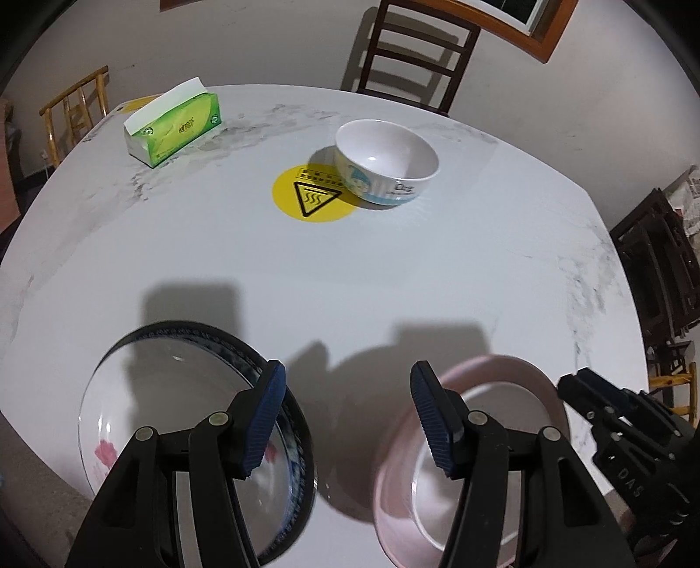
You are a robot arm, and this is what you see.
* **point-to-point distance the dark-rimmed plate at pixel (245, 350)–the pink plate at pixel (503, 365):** 166 millimeters.
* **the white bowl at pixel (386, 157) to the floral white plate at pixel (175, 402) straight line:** 342 millimeters.
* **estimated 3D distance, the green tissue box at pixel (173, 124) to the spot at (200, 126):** 48 millimeters.
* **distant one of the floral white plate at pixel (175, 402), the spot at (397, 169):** The spot at (397, 169).
